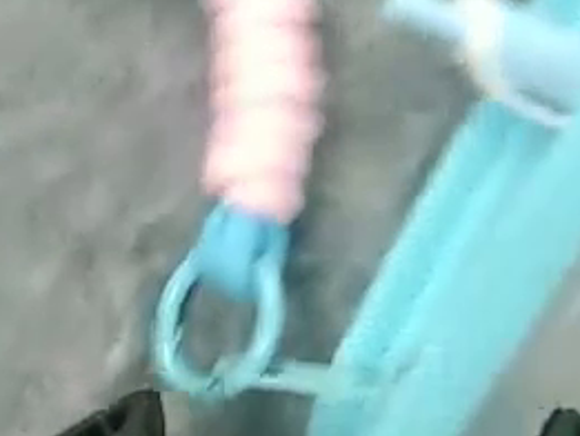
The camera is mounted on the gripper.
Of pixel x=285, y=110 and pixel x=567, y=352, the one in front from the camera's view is pixel x=285, y=110.
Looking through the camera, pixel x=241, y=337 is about 6 inches away.
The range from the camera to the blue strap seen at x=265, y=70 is 6 inches.
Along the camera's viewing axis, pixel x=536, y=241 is 5 inches out.
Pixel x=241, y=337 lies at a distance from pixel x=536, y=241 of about 2 inches.
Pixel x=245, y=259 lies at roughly 5 inches from the camera.
